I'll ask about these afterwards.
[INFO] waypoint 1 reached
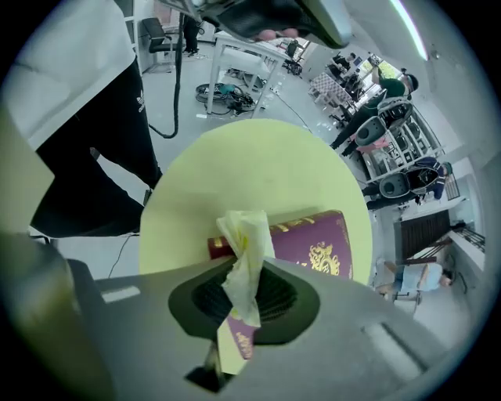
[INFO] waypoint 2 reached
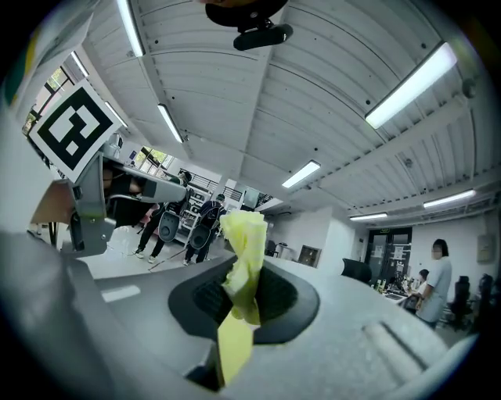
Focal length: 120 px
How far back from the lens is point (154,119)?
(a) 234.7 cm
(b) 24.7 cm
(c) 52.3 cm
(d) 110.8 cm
a
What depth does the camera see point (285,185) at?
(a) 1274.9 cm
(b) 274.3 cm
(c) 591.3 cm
b
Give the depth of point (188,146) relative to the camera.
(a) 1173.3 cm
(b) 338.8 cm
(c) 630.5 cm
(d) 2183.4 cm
b
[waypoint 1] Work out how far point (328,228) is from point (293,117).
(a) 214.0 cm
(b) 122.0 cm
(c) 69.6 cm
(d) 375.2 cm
a
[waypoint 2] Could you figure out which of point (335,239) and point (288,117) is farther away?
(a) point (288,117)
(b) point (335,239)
b
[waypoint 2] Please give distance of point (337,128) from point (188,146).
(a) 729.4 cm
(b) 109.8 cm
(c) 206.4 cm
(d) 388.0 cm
d
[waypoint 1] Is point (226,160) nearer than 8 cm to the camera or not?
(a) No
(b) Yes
a
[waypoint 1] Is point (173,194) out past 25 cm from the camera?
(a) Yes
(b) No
b
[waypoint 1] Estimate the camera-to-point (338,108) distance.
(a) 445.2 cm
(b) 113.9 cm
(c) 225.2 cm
c
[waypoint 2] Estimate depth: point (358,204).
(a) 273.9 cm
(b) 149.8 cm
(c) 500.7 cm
a
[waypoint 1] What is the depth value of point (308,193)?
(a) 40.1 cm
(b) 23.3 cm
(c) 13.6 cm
b
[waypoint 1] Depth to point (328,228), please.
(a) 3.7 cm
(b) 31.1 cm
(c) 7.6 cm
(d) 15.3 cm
d
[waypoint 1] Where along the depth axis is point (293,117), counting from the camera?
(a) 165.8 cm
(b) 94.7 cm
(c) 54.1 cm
a
